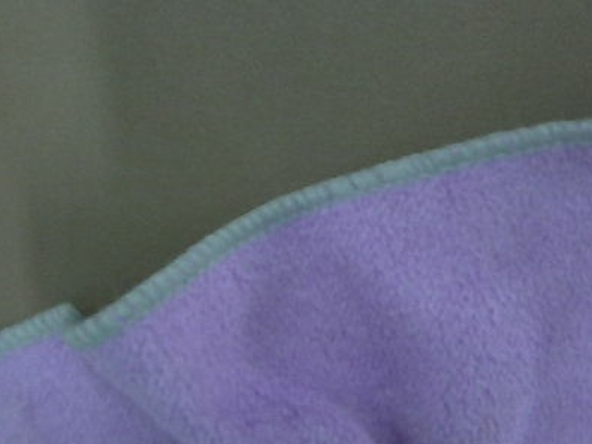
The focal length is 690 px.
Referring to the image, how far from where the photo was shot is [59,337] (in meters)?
0.16

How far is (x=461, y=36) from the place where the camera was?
0.15m

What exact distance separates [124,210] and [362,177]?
55mm

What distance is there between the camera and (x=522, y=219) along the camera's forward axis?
0.492ft

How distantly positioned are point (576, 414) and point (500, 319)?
29 millimetres

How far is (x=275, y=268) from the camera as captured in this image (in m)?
0.16

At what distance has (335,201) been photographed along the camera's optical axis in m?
0.15

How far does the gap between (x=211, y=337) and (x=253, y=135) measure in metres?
0.05

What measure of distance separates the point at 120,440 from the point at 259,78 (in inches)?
3.51

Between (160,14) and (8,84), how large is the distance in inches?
1.51

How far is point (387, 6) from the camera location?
147mm

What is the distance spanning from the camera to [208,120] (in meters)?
0.15

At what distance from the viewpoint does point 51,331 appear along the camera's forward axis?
165mm

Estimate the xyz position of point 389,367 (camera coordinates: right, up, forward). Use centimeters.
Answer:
(2.0, -3.2, 15.3)

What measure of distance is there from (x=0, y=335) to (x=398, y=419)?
96 mm

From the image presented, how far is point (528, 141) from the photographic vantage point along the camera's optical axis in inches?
5.83

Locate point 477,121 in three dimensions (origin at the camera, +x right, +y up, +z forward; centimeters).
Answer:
(4.0, 2.2, 15.2)

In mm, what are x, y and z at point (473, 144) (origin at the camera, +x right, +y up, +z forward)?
(39, 17, 151)
